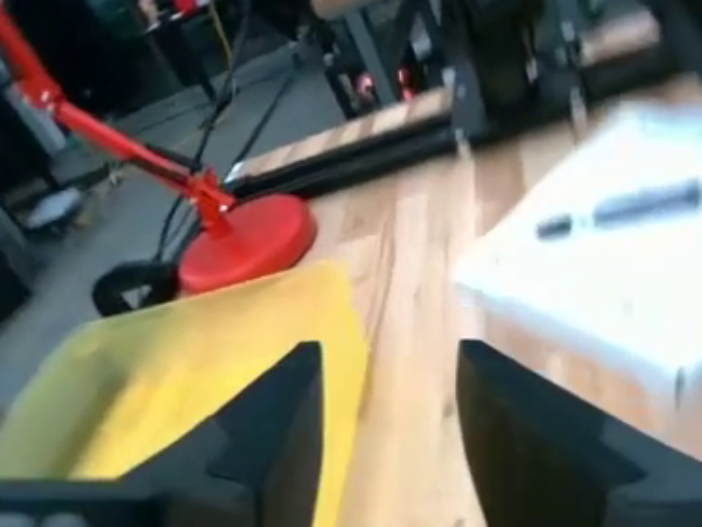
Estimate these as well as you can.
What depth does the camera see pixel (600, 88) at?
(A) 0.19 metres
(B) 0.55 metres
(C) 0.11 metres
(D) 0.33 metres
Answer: (B)
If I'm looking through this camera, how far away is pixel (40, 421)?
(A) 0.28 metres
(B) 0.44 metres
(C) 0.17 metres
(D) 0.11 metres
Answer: (B)
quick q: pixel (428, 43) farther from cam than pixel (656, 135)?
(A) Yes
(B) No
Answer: (A)
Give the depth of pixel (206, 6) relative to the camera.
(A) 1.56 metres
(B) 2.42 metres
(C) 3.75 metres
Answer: (C)
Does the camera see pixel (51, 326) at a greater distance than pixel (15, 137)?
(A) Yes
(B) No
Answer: (B)
